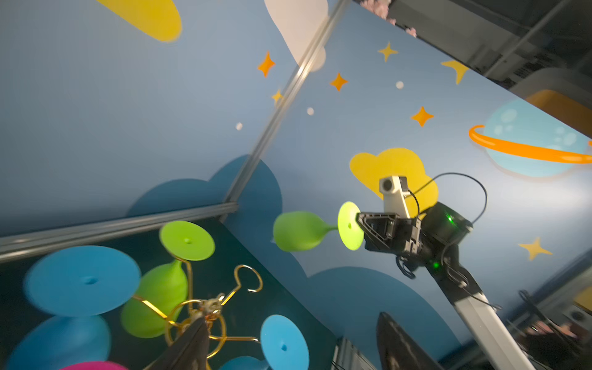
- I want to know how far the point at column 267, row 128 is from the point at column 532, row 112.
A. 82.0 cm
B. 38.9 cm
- A
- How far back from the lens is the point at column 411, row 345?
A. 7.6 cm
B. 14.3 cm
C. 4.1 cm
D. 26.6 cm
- A
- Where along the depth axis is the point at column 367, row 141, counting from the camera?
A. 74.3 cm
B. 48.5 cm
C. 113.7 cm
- A
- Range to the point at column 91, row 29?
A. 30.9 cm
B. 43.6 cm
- A
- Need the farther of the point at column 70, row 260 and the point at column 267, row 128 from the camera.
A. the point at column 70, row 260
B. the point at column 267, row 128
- B
